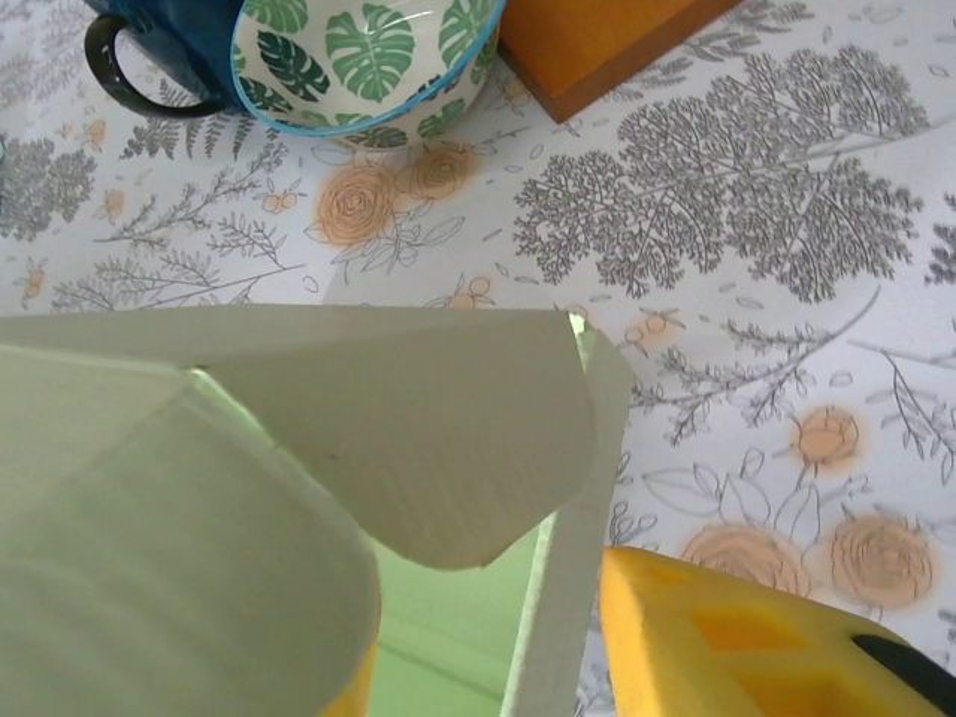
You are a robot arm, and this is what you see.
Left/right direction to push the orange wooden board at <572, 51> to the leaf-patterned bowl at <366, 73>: left.
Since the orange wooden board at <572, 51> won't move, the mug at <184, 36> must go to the right in the image to meet it.
